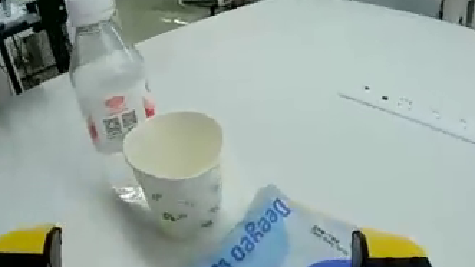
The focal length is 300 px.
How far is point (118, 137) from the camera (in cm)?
21.2
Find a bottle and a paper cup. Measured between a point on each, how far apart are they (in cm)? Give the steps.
Bottle: pixel (106, 63), depth ~ 19.5 cm
Paper cup: pixel (172, 150), depth ~ 19.6 cm
Gap in the image plane ~ 7.3 cm
Depth gap = 19.6 - 19.5 = 0.1 cm
Total distance = sqrt(gap in the image plane**2 + depth gap**2) = sqrt(7.3**2 + 0.1**2) = 7.3 cm
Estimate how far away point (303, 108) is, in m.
0.355
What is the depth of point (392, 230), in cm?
18.8
